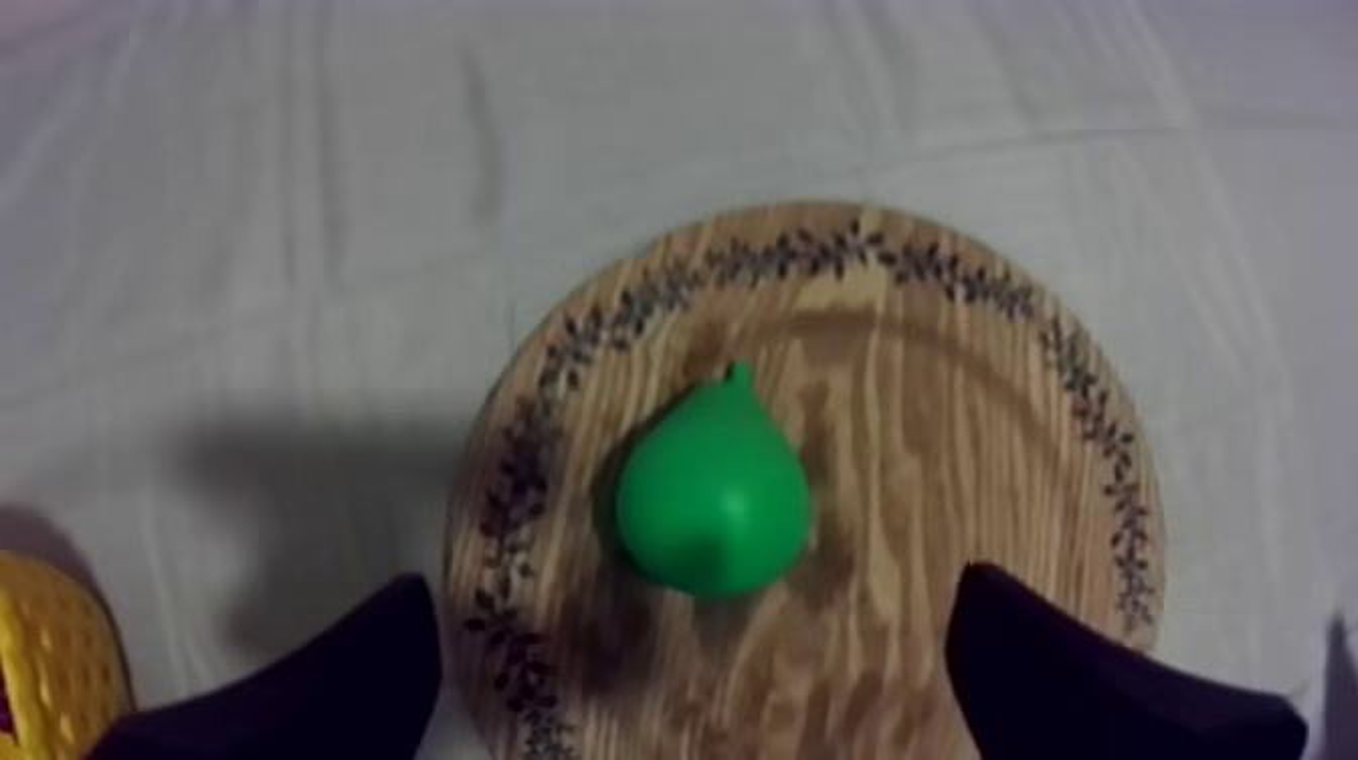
Looking through the camera, how would the board at [948, 405] have to move, left/right, up/down and forward/back, to end up at the pear at [710, 492]? (Unit: metres) Answer: Left: 0.112 meters, down: 0.031 meters, back: 0.056 meters.
The pear is where the basket at [51, 657] has to end up. Which way does it move, left or right? Answer: Right.
Would you say the pear is narrower than 0.18 meters? (yes/no) Answer: Yes.
